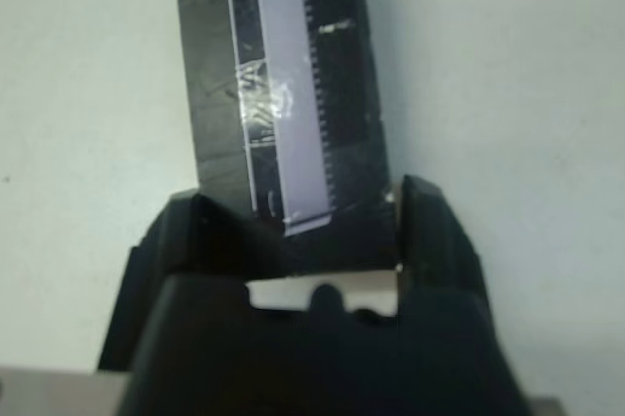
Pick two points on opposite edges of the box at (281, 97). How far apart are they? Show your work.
Actual size ≈ 5.2 cm
Edges: (191, 109), (375, 86)
Apparent size = √((375 − 191)² + (109 − 86)²) = 185 px
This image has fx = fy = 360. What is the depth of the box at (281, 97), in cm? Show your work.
Depth = focal length × actual size / apparent size = 360 × 5.2 / 185 = 10.1 cm
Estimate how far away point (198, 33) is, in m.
0.103
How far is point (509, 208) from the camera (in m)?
0.109
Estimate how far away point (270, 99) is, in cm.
9.7
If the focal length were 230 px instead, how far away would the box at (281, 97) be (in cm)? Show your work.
Depth = focal length × actual size / apparent size = 230 × 5.2 / 185 = 6.5 cm
